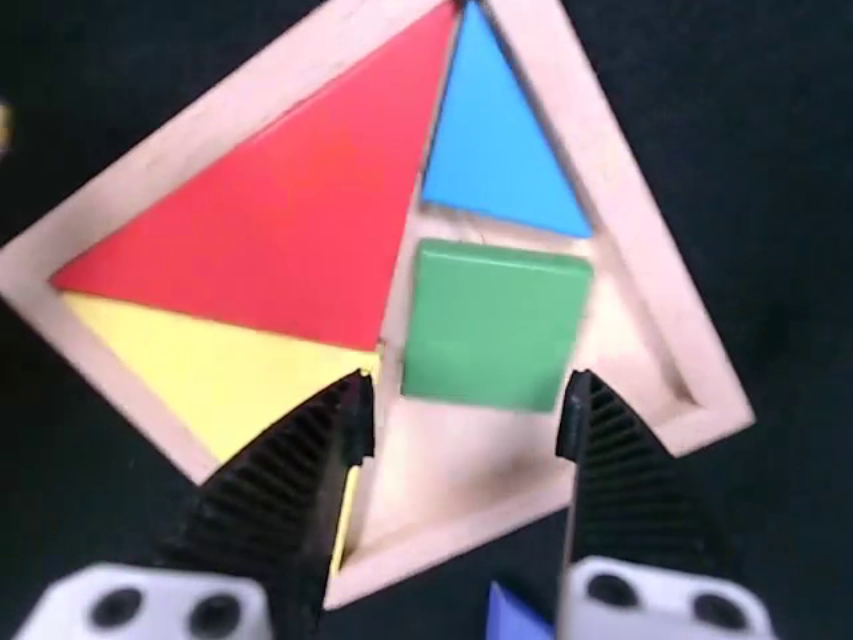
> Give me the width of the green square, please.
39 millimetres.
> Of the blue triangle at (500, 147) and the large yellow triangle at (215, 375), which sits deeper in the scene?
The large yellow triangle.
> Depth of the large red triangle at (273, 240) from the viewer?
132 millimetres.
